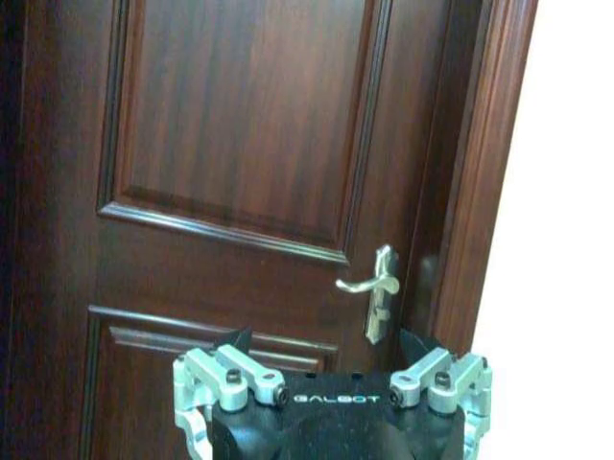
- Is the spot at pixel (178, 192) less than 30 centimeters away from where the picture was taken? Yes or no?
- No
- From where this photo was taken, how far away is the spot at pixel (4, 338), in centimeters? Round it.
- Roughly 54 centimeters
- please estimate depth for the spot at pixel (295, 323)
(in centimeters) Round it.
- Roughly 59 centimeters
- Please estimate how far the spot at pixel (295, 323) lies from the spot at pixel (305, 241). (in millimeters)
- Roughly 118 millimeters
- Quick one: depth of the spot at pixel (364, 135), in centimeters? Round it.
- Roughly 56 centimeters
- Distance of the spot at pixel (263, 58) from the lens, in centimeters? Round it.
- Roughly 53 centimeters
